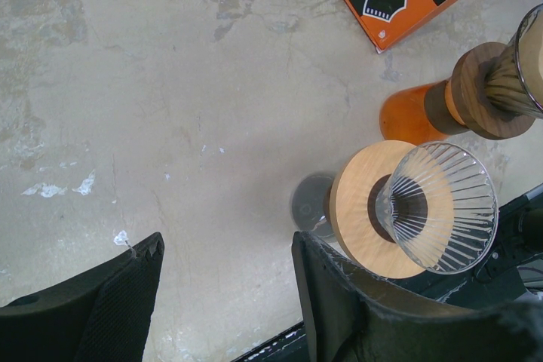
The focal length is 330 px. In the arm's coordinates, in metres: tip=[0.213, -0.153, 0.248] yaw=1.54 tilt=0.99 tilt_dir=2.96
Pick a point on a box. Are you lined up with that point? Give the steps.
Box: pixel (389, 18)
Spot straight below the gripper: (197, 233)
Error right in the picture ~ 0.233 m
Error up in the picture ~ 0.277 m
Picture right, in the arm's axes = (cos(yaw), sin(yaw)) = (cos(1.54), sin(1.54)) = (0.031, 1.000)
Picture up, in the arm's axes = (-sin(yaw), cos(yaw)) = (-1.000, 0.031)
Move = error right * picture right + error up * picture up = 0.233 * (0.031, 1.000) + 0.277 * (-1.000, 0.031) = (-0.270, 0.242) m
Goal = tip + move = (0.213, -0.153) + (-0.270, 0.242) = (-0.057, 0.089) m
Distance to move = sqrt((-0.270)**2 + 0.242**2) = 0.363 m
Lined up (within 0.02 m)? 0.363 >= 0.02, so no
